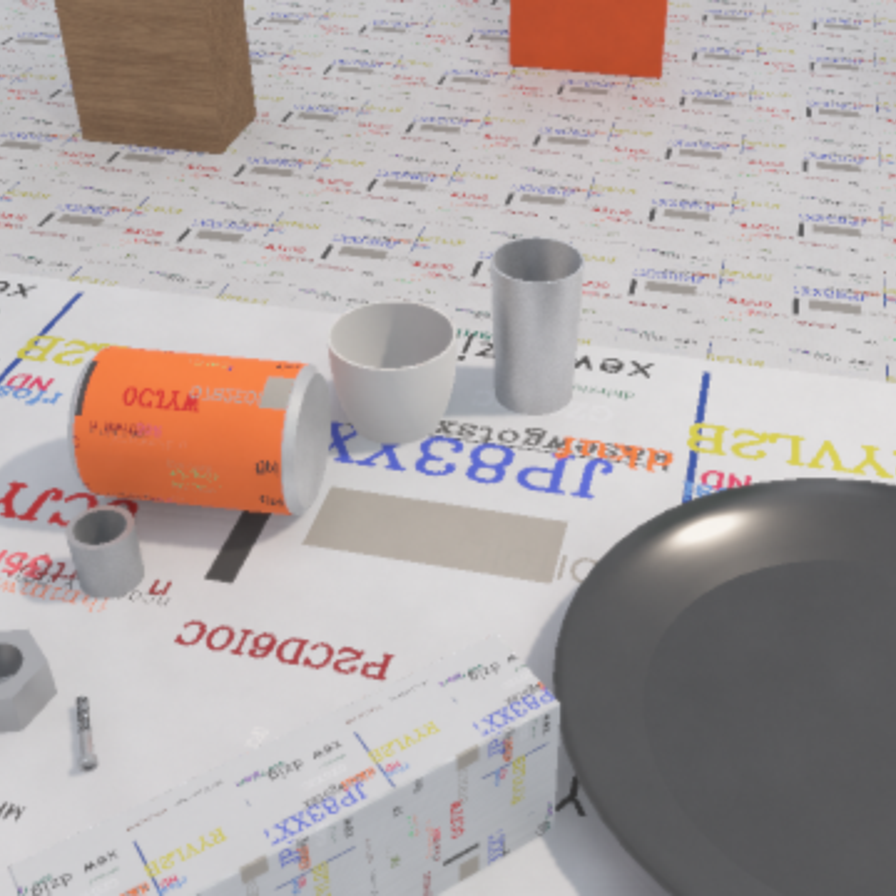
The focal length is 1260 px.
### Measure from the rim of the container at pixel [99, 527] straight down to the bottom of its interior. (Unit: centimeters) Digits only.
2.8

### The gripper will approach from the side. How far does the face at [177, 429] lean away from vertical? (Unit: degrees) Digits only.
37

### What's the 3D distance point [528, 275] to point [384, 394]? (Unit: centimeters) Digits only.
11.2

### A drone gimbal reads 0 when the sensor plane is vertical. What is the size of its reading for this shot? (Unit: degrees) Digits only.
38

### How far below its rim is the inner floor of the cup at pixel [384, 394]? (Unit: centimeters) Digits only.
4.9

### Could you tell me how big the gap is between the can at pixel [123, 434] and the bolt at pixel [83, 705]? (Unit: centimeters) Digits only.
11.1

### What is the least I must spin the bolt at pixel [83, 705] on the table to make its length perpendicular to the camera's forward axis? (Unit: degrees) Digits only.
73

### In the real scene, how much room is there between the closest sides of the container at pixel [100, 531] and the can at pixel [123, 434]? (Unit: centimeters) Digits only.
1.8

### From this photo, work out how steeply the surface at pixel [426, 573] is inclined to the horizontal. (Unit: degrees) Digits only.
0

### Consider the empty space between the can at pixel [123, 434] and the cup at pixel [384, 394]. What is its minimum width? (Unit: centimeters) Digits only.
1.3

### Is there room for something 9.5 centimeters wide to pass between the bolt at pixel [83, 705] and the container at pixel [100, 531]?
no

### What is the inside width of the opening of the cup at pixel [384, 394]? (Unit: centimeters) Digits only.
6.4

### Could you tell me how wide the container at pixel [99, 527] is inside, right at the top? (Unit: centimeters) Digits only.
2.4

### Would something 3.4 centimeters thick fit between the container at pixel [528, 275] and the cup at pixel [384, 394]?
no

